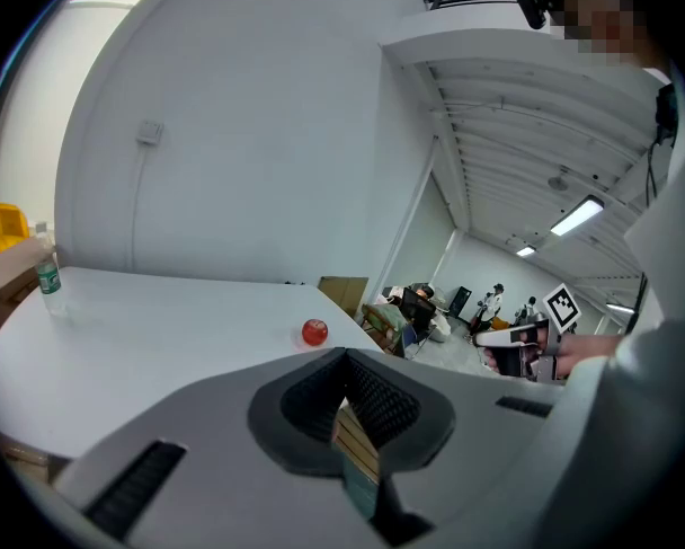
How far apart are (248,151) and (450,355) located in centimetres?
371.1

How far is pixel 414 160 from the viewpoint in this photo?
51.93 inches

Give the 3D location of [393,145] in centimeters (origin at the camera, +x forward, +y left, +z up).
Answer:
(106.7, -38.7, 97.5)

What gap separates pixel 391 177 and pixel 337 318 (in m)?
1.170

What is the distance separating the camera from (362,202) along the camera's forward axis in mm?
1125

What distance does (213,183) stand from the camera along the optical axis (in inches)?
20.35

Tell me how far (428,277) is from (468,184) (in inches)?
109.30

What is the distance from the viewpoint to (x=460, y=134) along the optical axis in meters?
1.355

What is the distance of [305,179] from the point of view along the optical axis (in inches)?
30.71

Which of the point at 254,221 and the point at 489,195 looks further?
the point at 489,195

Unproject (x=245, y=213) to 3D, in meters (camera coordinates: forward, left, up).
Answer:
(0.662, 0.428, 0.265)

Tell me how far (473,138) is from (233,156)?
7.522 feet

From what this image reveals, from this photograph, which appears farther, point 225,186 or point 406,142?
point 406,142

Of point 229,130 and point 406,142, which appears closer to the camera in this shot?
point 229,130

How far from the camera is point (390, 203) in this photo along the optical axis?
136.5 cm

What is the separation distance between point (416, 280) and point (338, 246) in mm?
3036

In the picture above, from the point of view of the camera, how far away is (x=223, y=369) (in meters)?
0.315

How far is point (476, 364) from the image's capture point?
254.8cm

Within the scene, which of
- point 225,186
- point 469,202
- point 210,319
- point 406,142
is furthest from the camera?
point 469,202

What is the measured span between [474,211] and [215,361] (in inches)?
190.78

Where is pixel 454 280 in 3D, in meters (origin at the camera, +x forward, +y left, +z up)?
(4.799, -3.550, -0.197)

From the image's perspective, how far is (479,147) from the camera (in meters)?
1.367

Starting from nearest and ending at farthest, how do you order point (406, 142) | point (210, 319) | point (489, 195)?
point (210, 319) < point (406, 142) < point (489, 195)
